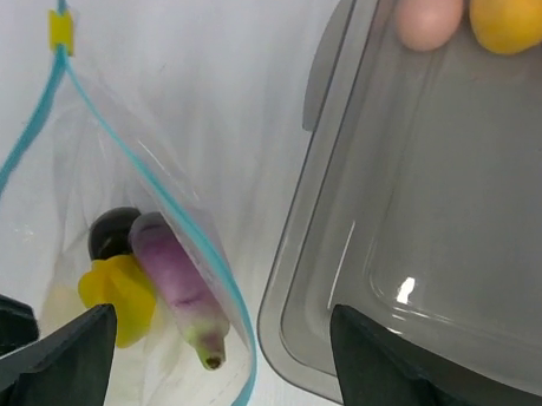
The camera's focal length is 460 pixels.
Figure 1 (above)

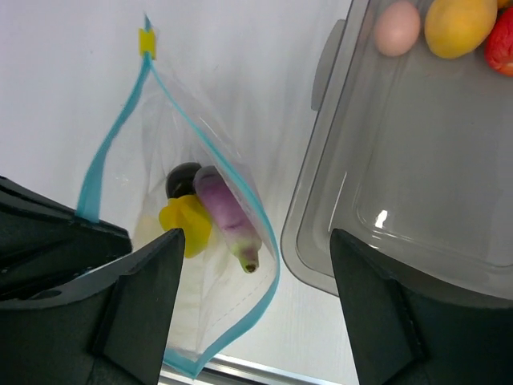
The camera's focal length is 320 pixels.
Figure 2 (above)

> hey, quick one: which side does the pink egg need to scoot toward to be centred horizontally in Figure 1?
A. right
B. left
B.
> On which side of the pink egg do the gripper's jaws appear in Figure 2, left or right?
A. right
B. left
B.
